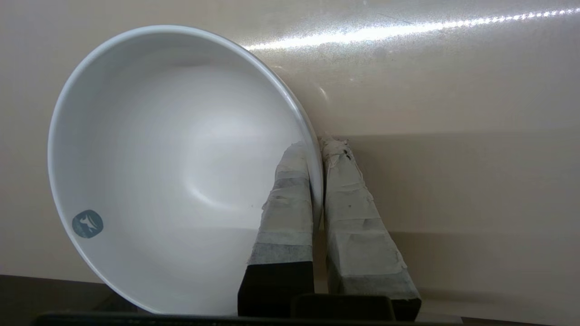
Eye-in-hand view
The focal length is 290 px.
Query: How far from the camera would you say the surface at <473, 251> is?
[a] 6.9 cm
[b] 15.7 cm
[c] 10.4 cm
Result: [b] 15.7 cm
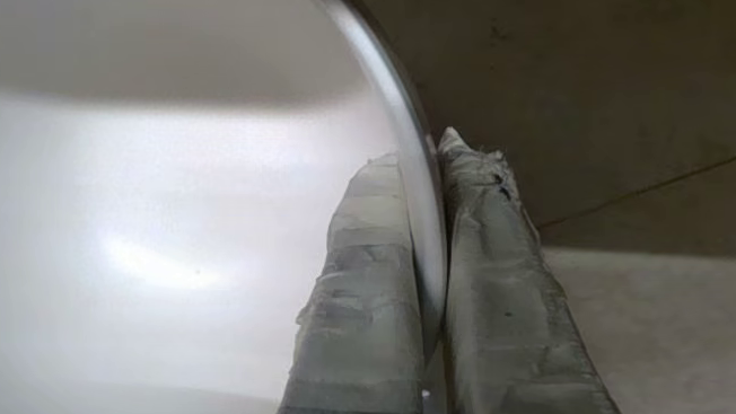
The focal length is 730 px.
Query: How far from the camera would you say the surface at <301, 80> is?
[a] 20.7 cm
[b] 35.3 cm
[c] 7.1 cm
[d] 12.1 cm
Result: [d] 12.1 cm
